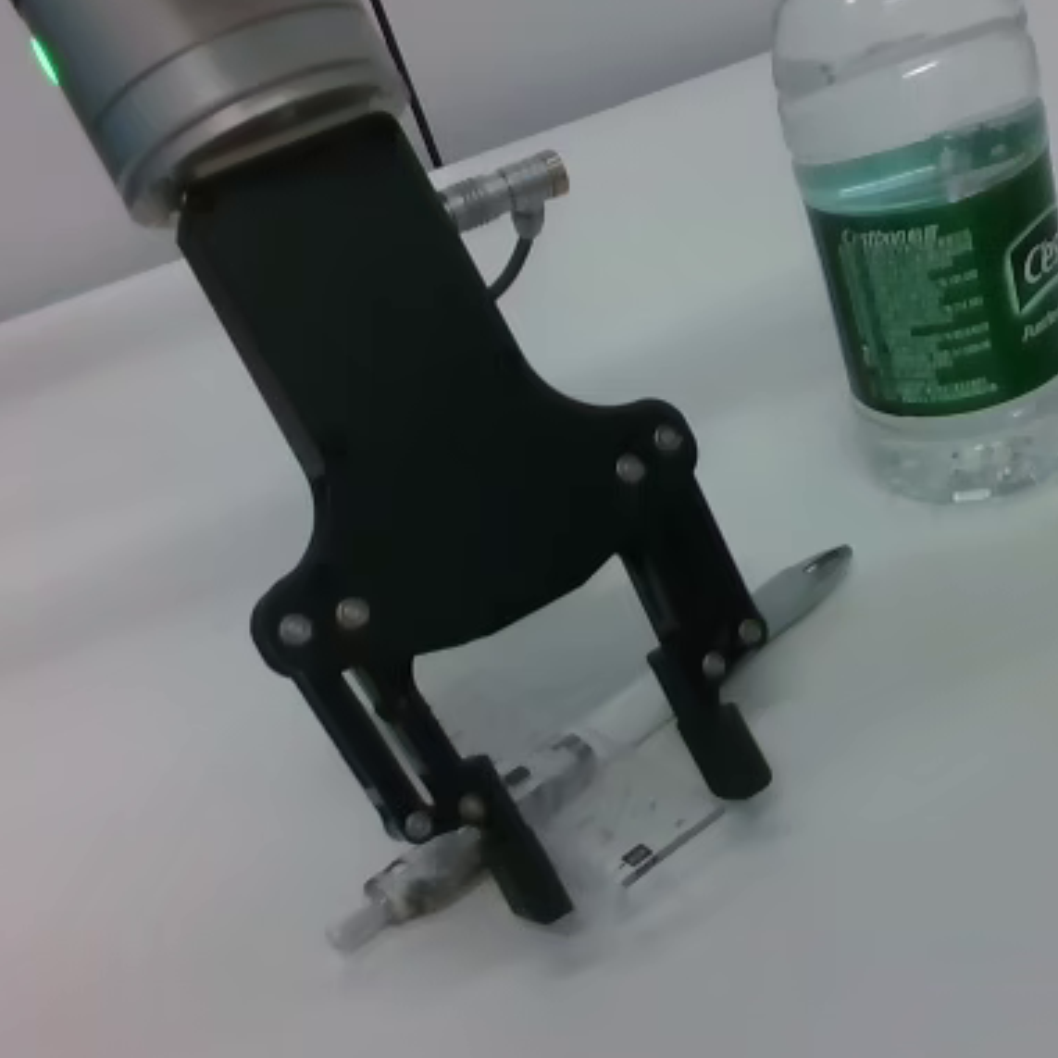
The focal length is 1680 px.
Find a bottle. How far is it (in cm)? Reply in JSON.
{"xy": [903, 56], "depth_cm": 36.9}
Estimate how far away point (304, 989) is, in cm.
33.6
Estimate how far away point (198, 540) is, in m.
0.517
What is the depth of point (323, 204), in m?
0.276
